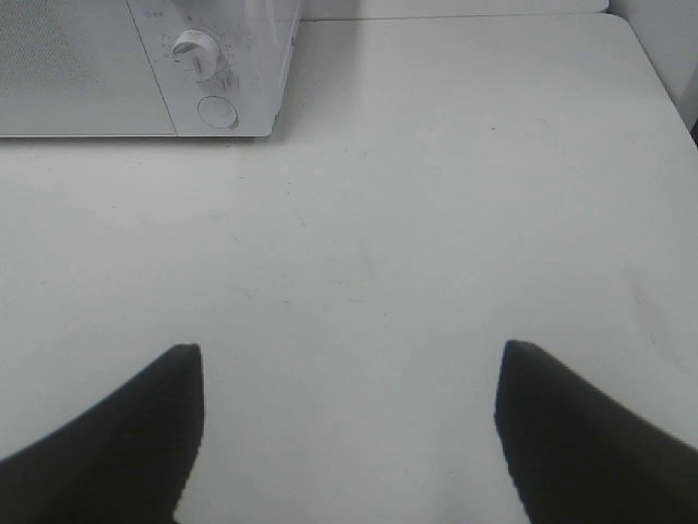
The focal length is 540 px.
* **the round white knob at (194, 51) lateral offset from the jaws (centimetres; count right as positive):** -12
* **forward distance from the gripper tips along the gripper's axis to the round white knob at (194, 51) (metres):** 0.37
